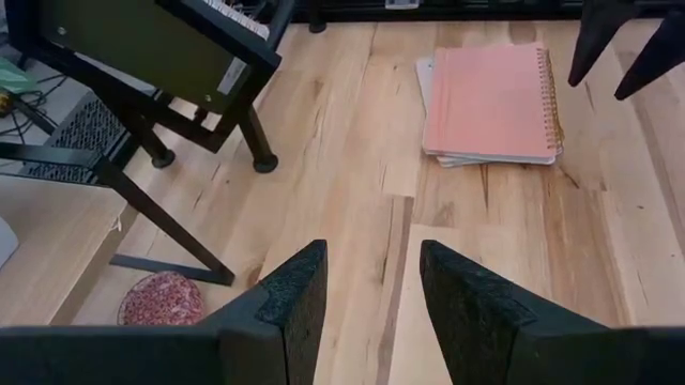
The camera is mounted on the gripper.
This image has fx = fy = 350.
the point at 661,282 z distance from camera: 27 centimetres
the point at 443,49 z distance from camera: 47 centimetres
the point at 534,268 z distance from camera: 29 centimetres
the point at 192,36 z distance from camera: 31 centimetres
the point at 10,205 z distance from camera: 21 centimetres
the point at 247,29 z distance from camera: 28 centimetres
